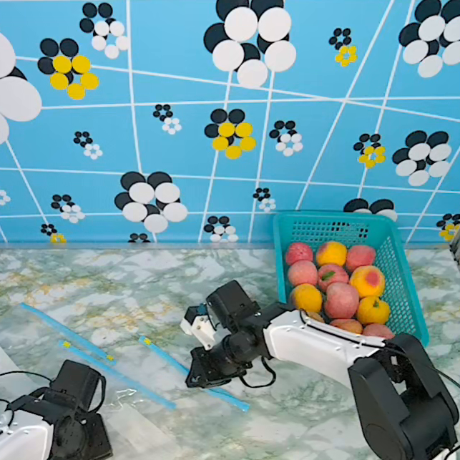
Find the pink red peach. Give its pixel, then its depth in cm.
(342, 299), 104.8 cm
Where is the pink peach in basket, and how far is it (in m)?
(300, 272), 1.106 m
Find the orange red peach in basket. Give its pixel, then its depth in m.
(368, 280), 1.081 m
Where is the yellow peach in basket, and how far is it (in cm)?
(333, 252), 114.2 cm
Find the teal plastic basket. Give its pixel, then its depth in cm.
(403, 294), 102.2 cm
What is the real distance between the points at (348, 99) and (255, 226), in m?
0.350
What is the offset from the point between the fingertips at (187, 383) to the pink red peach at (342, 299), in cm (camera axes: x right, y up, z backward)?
30.9, 15.6, -6.2
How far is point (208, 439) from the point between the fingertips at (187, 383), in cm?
11.2
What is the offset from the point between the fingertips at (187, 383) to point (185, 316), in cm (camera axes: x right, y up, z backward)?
-0.4, 12.6, 2.4
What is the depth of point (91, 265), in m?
1.195
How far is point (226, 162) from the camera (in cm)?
111.0
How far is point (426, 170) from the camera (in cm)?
111.8
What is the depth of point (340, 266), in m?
1.138
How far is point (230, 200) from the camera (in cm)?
119.0
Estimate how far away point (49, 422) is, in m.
0.629
